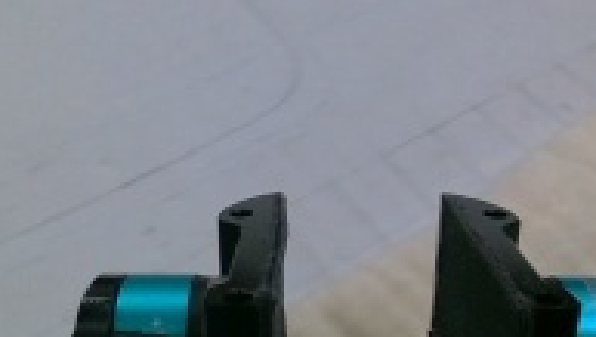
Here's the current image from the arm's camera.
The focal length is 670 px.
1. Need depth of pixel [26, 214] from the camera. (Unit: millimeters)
189 mm
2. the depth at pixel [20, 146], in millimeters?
205 mm
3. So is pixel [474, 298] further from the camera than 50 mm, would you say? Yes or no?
yes
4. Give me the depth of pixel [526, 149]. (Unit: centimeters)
21.3 cm
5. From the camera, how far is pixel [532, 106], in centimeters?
22.7 cm
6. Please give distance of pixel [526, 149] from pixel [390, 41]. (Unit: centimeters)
6.4 cm
